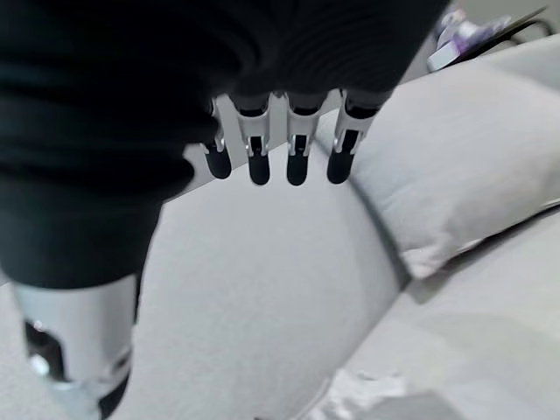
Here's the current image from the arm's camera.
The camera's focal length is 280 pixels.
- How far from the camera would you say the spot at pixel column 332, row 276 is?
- 43.0 cm
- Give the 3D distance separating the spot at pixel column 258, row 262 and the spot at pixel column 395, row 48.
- 36.4 cm
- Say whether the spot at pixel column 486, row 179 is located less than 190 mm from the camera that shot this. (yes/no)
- No
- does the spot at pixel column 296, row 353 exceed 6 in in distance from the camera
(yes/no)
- Yes
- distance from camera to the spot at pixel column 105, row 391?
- 7.5 cm
